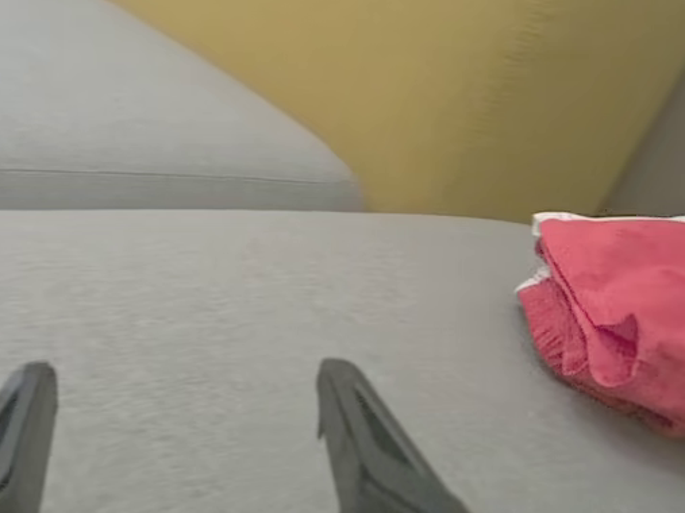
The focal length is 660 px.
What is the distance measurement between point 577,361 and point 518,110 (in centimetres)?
46.1

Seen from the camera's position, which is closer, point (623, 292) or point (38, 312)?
point (38, 312)

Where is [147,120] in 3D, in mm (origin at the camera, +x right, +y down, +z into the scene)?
(-171, -122, 582)

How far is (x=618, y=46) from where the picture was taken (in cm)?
75.3

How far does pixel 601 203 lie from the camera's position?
36.41 inches

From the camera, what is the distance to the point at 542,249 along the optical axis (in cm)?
36.5

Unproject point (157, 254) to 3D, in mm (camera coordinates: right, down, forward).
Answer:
(-87, -2, 309)

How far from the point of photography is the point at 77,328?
0.228 meters

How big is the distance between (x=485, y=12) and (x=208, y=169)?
32.0 cm

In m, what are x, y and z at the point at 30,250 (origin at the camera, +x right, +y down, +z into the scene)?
(-0.138, -0.004, 0.277)

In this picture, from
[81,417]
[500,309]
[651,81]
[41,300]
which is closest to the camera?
[81,417]

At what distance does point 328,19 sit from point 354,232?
0.499 metres

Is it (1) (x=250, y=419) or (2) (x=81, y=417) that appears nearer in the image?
(2) (x=81, y=417)

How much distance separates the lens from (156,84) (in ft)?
2.169

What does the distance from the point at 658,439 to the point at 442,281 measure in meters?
0.132

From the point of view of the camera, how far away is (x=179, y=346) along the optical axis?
240mm

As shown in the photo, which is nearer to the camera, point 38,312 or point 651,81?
point 38,312

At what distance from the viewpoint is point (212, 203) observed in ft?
1.916

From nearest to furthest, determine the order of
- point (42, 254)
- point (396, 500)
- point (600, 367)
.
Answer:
point (396, 500) → point (42, 254) → point (600, 367)

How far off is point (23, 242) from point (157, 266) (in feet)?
0.207

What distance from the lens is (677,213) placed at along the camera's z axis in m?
0.878

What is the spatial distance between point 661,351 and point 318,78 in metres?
0.648

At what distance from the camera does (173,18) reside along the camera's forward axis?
112.8cm
